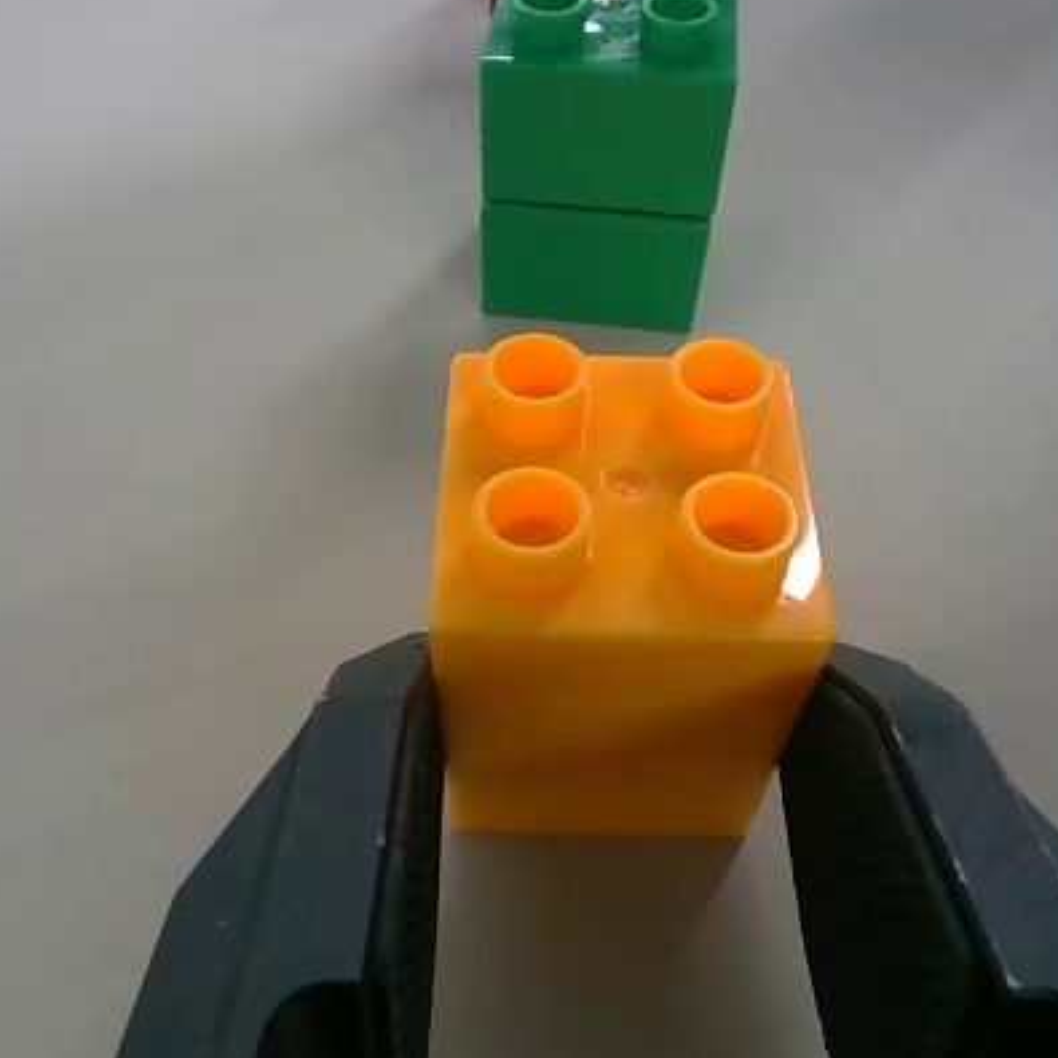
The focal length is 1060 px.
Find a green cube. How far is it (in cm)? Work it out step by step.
Location: (609, 57)
Edge pixels: (480, 87), (735, 87)
Apparent size = 735 - 480 = 255 px
True size ~ 3.3 cm
Distance = focal length * true size / apparent size = 1060 * 3.3 / 255 = 13.7 cm
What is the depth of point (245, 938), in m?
0.062
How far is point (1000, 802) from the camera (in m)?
0.068
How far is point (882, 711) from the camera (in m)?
0.078
